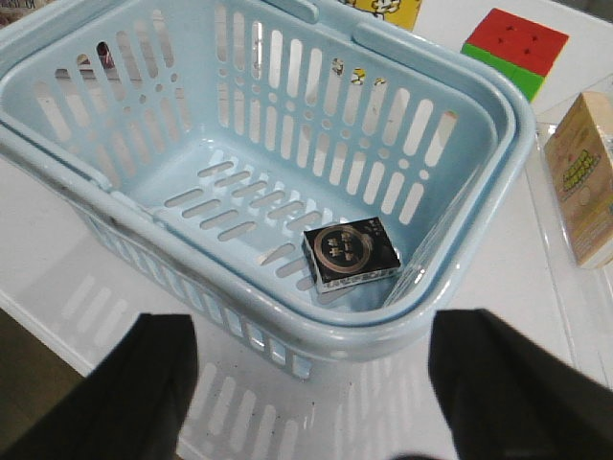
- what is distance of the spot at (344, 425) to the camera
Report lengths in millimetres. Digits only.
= 357
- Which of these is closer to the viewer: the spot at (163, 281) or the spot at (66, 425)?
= spot at (66, 425)
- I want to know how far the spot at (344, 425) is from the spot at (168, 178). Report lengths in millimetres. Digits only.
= 280
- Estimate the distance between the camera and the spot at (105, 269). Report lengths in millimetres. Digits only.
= 417
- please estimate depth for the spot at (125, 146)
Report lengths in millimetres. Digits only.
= 417
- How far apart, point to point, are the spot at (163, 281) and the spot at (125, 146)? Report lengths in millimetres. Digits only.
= 127
